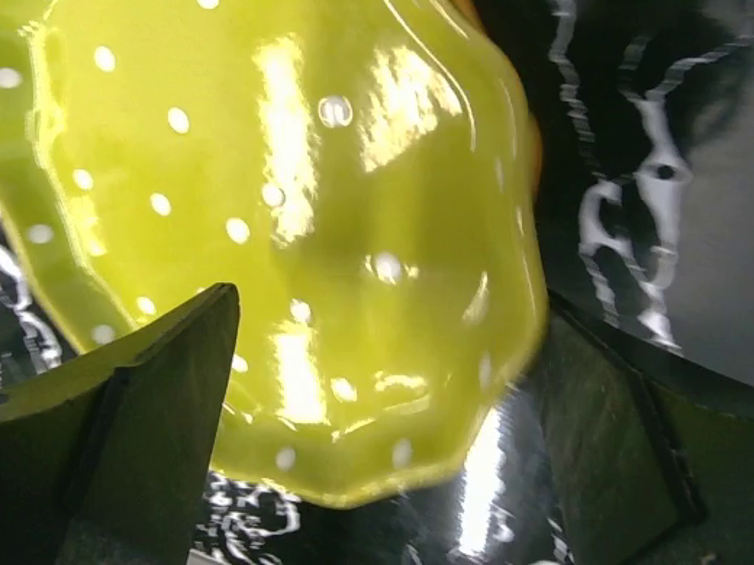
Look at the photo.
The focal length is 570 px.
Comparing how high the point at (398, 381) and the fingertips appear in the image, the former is lower.
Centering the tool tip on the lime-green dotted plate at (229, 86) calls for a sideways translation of 4.1 centimetres left.
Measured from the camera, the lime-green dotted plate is 15.7 centimetres away.
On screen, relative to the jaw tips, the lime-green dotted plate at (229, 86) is higher.
